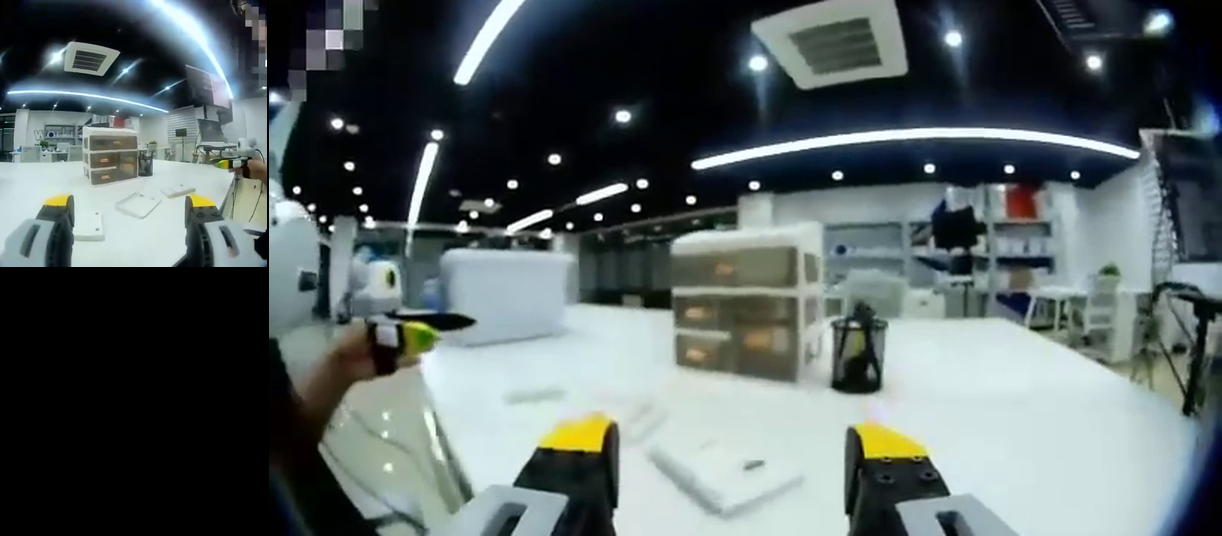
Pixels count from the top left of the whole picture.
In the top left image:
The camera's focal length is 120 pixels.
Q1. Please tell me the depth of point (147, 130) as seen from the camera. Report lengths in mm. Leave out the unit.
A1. 6080

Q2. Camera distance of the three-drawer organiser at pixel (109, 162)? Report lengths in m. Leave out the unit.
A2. 0.465

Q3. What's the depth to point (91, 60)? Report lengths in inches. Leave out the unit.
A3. 71.9

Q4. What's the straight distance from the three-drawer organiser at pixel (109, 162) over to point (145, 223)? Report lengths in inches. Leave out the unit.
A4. 12.1

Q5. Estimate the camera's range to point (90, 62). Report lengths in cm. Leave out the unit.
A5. 188.1

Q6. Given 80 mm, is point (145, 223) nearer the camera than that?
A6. no

